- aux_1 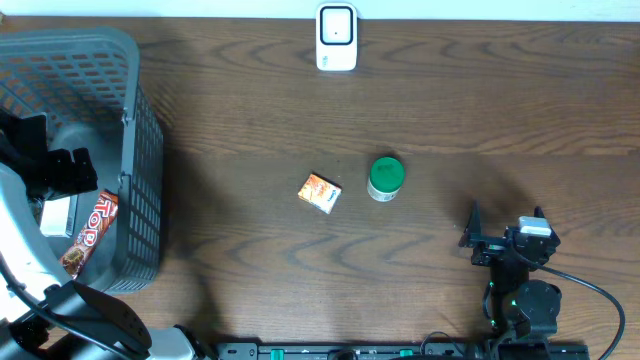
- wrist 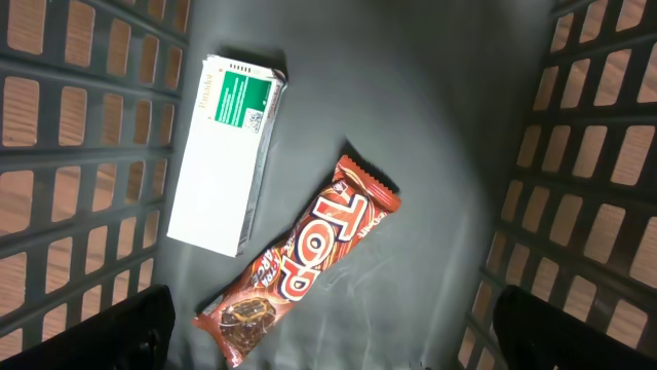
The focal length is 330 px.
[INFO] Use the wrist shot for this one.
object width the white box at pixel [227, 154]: 5.2 cm
